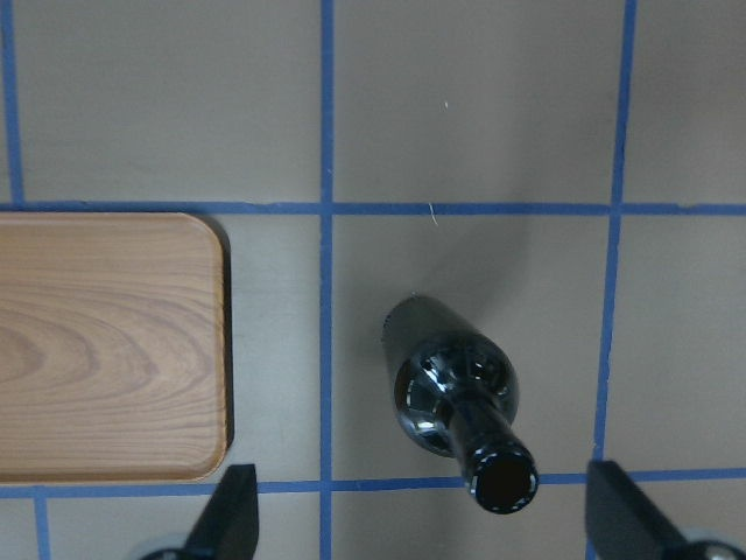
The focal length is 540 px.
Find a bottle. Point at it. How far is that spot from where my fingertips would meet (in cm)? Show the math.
Where the fingertips would meet: pixel (417, 475), depth ≈ 16.0 cm
Bottle: pixel (455, 382), depth ≈ 28.6 cm
Ahead = object depth − fingertip depth = 28.6 − 16.0 = 12.6 cm
Right of the fingertips ≈ 2.9 cm
Down from the fingertips ≈ -0.4 cm
Distance = √(ahead² + right² + down²) = √(12.6² + 2.9² + (-0.4)²) = 12.9 cm
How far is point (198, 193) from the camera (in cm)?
43.1
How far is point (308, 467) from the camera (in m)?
0.465
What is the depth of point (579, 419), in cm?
47.4
